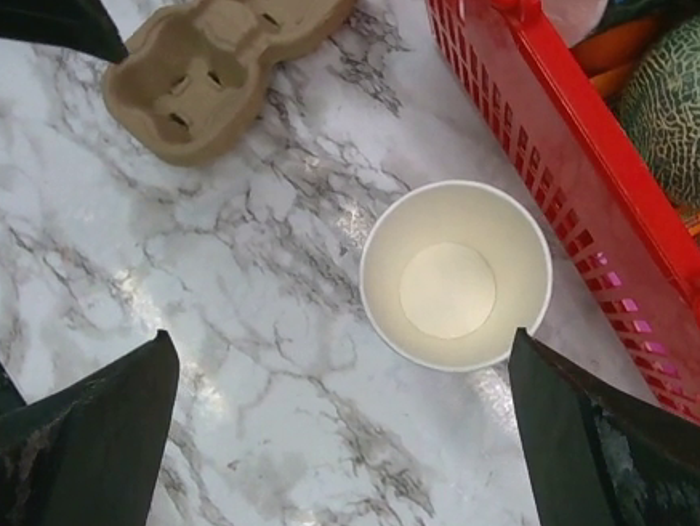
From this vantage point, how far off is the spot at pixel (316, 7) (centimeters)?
Approximately 46.2 centimeters.
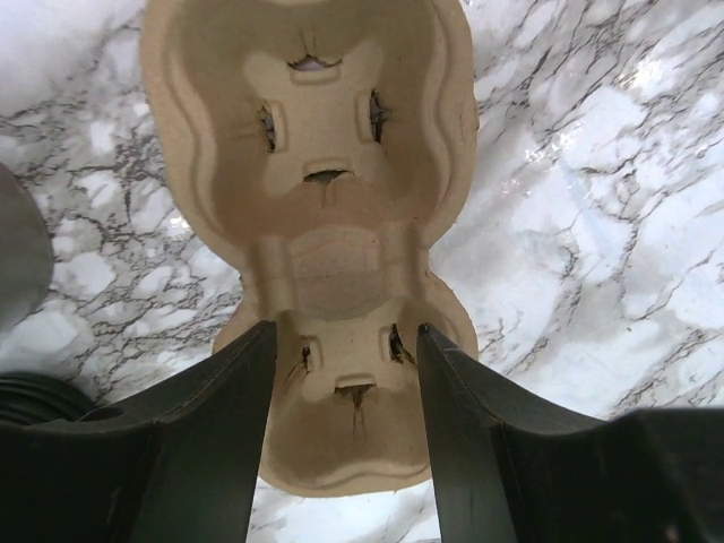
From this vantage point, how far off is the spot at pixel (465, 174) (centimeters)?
Approximately 15.4 centimeters.
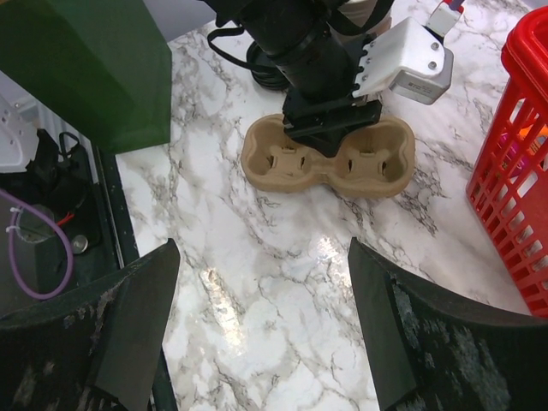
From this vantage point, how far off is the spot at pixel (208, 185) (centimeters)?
Approximately 51.2 centimeters.
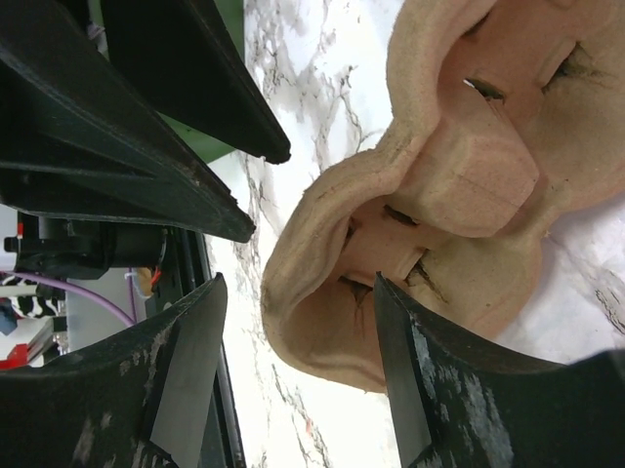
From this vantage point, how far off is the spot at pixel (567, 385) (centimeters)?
Approximately 4.2 centimeters.
